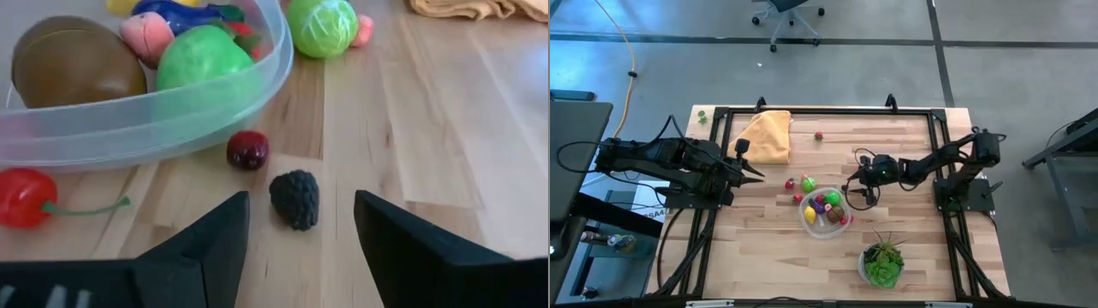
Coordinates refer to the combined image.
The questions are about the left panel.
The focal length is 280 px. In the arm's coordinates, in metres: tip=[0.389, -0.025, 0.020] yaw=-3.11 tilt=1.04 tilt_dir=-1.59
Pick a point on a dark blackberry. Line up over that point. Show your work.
Dark blackberry: at (295, 198)
Going straight down, the gripper lands at: (298, 223)
Offset right in the image ≈ -0.003 m
Offset up in the image ≈ 0.009 m
Image right, in the arm's axes = (cos(yaw), sin(yaw)) = (cos(-3.11), sin(-3.11)) = (-1.000, -0.032)
Image up, in the arm's axes = (-sin(yaw), cos(yaw)) = (0.032, -1.000)
Move = offset right × image right + offset up × image up = -0.003 × (-1.000, -0.032) + 0.009 × (0.032, -1.000) = (0.003, -0.009) m
Target = tip + move = (0.389, -0.025) + (0.003, -0.009) = (0.392, -0.034) m
Length of the move = √(0.003² + (-0.009)²) = 0.009 m
Lined up to begin with (within 0.02 m)? 0.009 < 0.02, so yes
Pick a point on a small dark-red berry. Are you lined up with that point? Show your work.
Small dark-red berry: at (249, 149)
Going straight down, the gripper lands at: (298, 223)
Offset right in the image ≈ -0.025 m
Offset up in the image ≈ 0.036 m
Image right, in the arm's axes = (cos(yaw), sin(yaw)) = (cos(-3.11), sin(-3.11)) = (-1.000, -0.032)
Image up, in the arm's axes = (-sin(yaw), cos(yaw)) = (0.032, -1.000)
Move = offset right × image right + offset up × image up = -0.025 × (-1.000, -0.032) + 0.036 × (0.032, -1.000) = (0.026, -0.035) m
Target = tip + move = (0.389, -0.025) + (0.026, -0.035) = (0.415, -0.060) m
Length of the move = √(0.026² + (-0.035)²) = 0.044 m
Lined up (within 0.02 m)? 0.044 ≥ 0.02, so no
